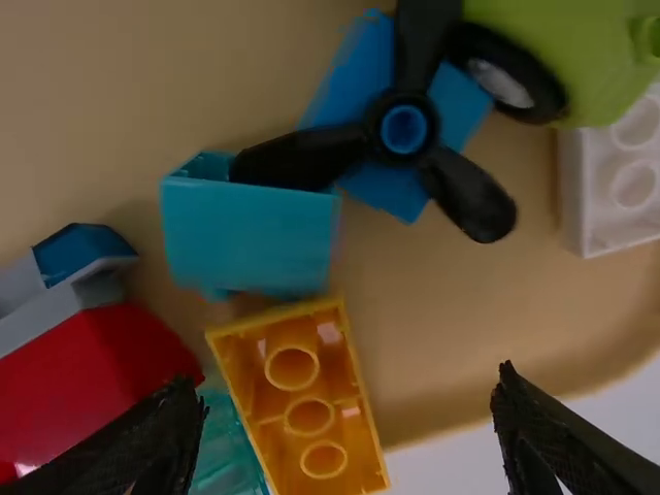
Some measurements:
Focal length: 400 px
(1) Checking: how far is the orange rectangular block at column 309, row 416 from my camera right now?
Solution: 107 mm
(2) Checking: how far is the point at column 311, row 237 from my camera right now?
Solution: 78 mm
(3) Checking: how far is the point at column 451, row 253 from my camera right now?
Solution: 117 mm
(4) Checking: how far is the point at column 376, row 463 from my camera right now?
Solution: 114 mm
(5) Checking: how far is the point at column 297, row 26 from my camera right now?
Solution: 92 mm
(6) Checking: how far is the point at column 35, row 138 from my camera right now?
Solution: 94 mm
